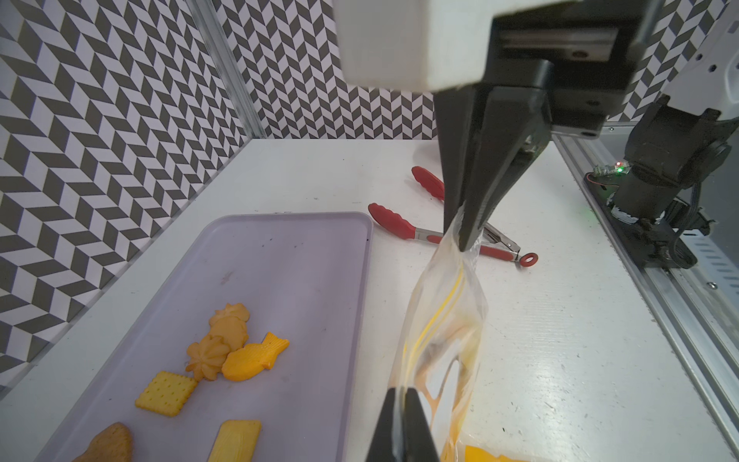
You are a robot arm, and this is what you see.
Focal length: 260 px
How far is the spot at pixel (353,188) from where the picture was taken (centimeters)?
About 47.5cm
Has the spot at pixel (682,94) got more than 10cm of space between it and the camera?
Yes
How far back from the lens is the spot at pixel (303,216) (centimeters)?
About 42.0cm
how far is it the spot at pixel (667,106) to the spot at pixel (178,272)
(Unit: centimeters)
About 63.8cm
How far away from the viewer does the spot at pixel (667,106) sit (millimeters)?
About 286mm
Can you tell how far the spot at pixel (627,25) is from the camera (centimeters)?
About 9.3cm
